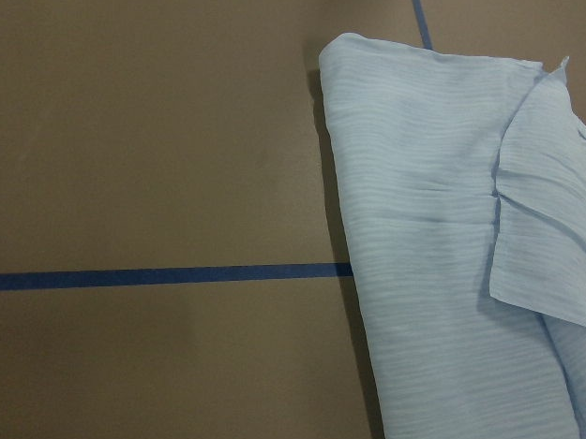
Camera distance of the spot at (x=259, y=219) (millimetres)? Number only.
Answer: 305
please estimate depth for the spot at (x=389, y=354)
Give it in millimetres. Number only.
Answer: 289
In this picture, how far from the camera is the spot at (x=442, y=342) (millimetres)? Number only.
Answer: 308
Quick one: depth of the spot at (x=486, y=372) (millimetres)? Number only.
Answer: 309
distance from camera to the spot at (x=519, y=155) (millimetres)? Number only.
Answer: 385
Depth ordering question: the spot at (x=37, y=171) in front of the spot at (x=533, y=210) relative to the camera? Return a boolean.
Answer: True
